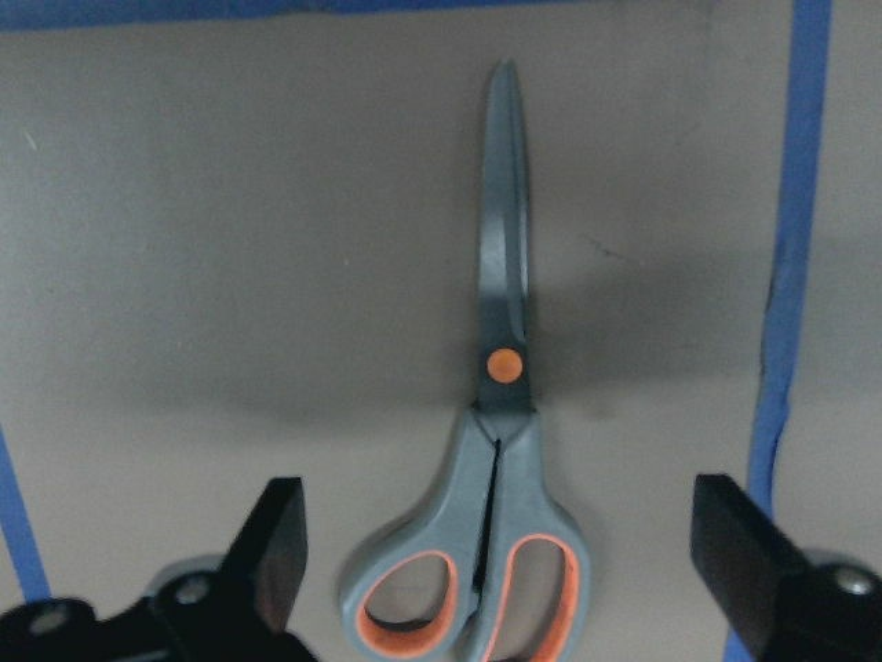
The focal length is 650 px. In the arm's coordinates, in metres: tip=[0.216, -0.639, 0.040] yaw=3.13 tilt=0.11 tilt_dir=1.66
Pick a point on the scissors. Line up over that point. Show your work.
Scissors: at (503, 364)
Going straight down, the gripper lands at: (491, 418)
Offset right in the picture ≈ 0.003 m
Offset up in the picture ≈ 0.018 m
Picture right, in the arm's axes = (cos(yaw), sin(yaw)) = (cos(3.13), sin(3.13)) = (-1.000, 0.012)
Picture up, in the arm's axes = (-sin(yaw), cos(yaw)) = (-0.012, -1.000)
Move = offset right × picture right + offset up × picture up = 0.003 × (-1.000, 0.012) + 0.018 × (-0.012, -1.000) = (-0.003, -0.018) m
Goal = tip + move = (0.216, -0.639) + (-0.003, -0.018) = (0.213, -0.657) m
Length of the move = √((-0.003)² + (-0.018)²) = 0.018 m
Lined up already (within 0.02 m)? 0.018 < 0.02, so yes
